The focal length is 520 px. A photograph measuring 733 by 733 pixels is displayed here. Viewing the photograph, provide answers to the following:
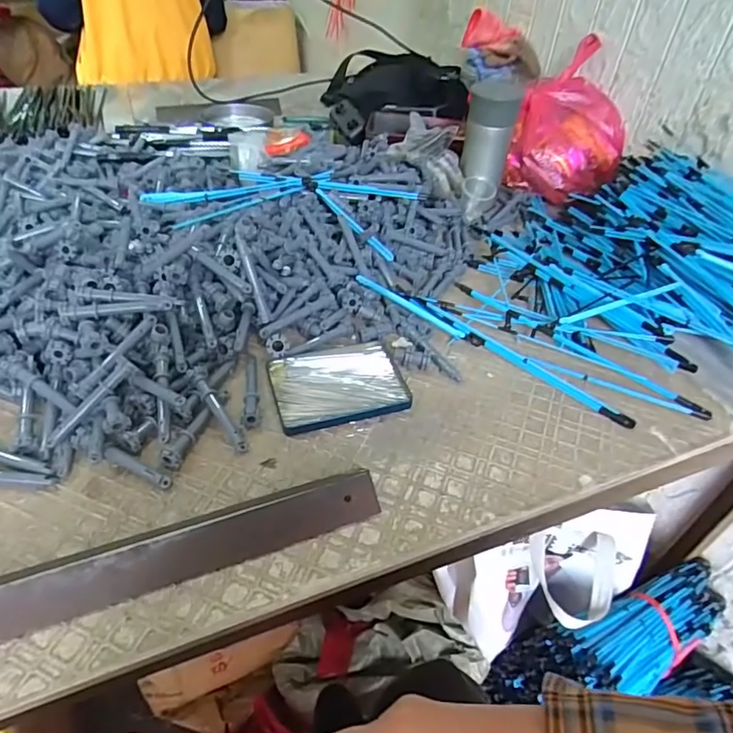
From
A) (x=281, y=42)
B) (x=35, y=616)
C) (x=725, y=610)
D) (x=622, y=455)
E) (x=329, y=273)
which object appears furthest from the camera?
(x=281, y=42)

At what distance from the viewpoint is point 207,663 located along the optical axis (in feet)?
2.951

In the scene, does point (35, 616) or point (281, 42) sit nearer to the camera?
point (35, 616)

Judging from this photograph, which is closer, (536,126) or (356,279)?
(356,279)

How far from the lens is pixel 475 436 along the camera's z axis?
1.586ft

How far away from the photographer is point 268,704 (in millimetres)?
955

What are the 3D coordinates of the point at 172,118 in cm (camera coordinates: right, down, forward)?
(-36.5, -46.6, 97.7)

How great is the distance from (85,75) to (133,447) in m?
1.742

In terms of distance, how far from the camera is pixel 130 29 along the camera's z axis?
5.200 ft

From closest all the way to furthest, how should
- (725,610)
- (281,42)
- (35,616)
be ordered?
(35,616), (725,610), (281,42)

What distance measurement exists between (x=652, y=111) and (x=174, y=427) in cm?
76.8

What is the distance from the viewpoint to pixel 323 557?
0.395m

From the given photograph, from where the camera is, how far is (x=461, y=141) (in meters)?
0.782

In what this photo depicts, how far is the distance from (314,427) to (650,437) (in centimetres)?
31.9

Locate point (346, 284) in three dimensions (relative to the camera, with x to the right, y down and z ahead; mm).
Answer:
(-23, -96, 609)

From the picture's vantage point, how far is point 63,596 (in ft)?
1.154

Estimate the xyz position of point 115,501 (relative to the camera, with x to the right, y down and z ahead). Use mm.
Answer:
(-202, 108, 418)

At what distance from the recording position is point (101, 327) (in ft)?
1.594

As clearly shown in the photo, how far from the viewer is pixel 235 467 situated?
448 mm

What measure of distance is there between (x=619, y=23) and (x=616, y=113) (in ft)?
0.390

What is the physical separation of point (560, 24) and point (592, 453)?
769mm

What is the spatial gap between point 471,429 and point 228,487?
226 mm

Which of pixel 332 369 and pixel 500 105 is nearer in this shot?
pixel 332 369
